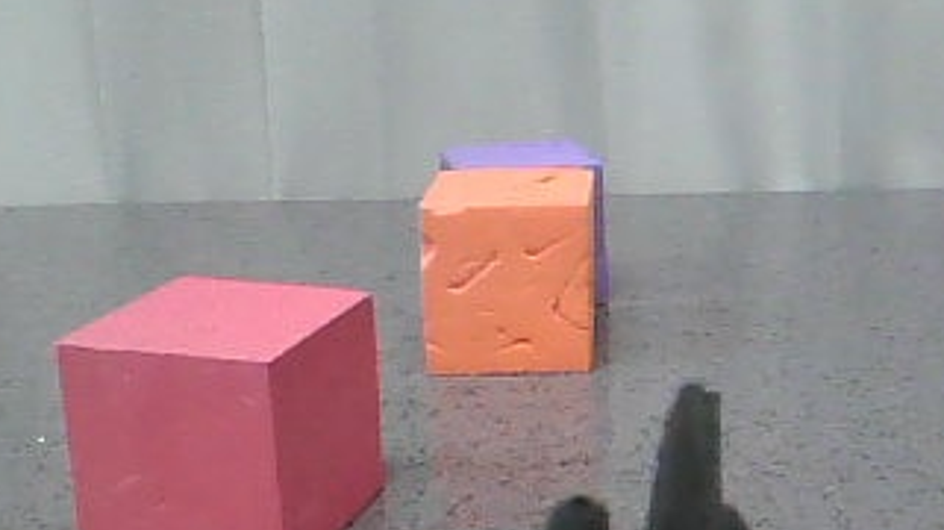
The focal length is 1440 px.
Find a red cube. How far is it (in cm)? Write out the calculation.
Location: (224, 428)
Opposite edges: (68, 439), (379, 421)
Size in the image = sqrt((379 - 68)^2 + (439 - 421)^2) = 312 px
Actual size ≈ 8.1 cm
Distance = focal length * actual size / size in the image = 1440 * 8.1 / 312 = 37.4 cm
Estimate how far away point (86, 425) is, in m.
0.370
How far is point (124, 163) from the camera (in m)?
0.797
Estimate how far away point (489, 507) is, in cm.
40.9
